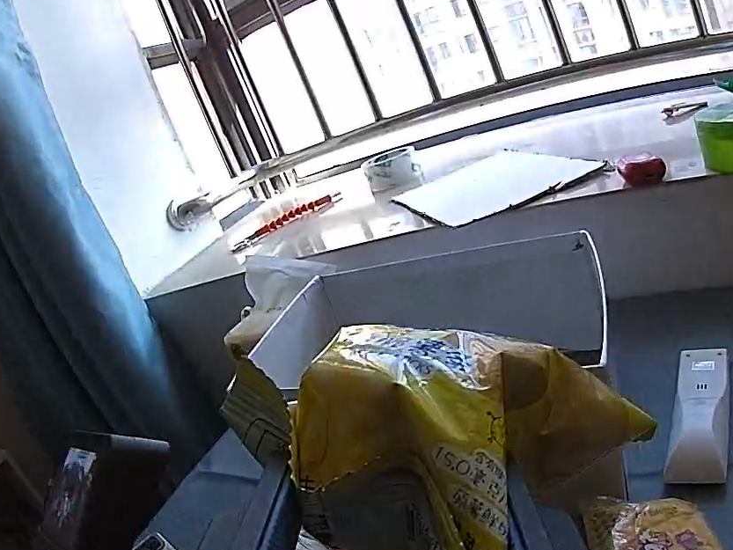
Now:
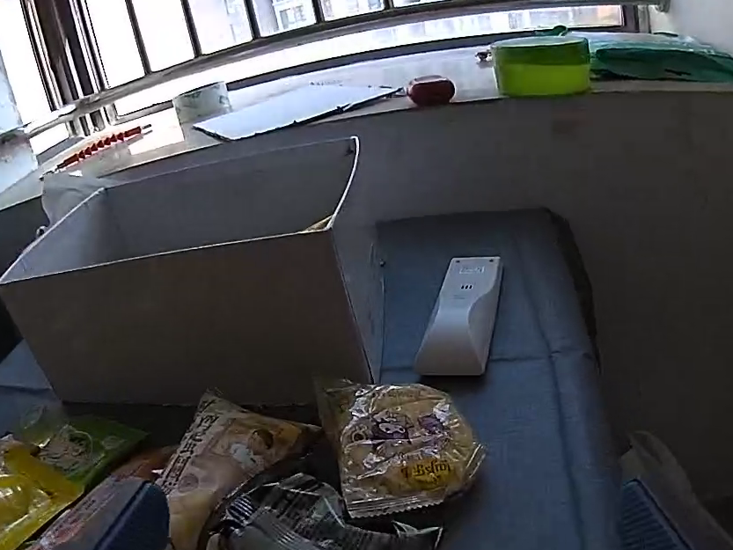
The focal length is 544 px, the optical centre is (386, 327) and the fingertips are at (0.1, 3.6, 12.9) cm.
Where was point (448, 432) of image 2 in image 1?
[703, 548]
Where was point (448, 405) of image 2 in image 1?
[700, 519]
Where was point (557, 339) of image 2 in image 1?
out of view
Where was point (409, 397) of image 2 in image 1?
[666, 514]
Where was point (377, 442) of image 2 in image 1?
out of view
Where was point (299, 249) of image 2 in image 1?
[578, 384]
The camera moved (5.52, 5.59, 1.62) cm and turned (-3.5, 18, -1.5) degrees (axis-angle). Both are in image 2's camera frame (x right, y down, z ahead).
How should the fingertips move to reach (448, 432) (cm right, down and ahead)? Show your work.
In image 1: (703, 548)
Lens distortion: too large to triangulate
Estimated depth ≈ 28.0 cm
Right of the camera = (x - centre x) × depth / focal length = (448 - 386) × 28.0 / 544 = 3.2 cm
Down from the camera = (y - centre y) × depth / focal length = (432 - 327) × 28.0 / 544 = 5.4 cm
Offset = (right, down, depth) - fingertips = (3.2, 5.4, 28.0) - (0.1, 3.6, 12.9) = (3.1, 1.8, 15.1) cm
Between the fingers? no
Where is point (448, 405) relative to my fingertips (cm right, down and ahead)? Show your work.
In image 1: (700, 519)
Lens distortion: too large to triangulate
Estimated depth ≈ 30.0 cm
Right of the camera = (x - centre x) × depth / focal length = (448 - 386) × 30.0 / 544 = 3.4 cm
Down from the camera = (y - centre y) × depth / focal length = (405 - 327) × 30.0 / 544 = 4.3 cm
Offset = (right, down, depth) - fingertips = (3.4, 4.3, 30.0) - (0.1, 3.6, 12.9) = (3.3, 0.7, 17.1) cm
Between the fingers? no
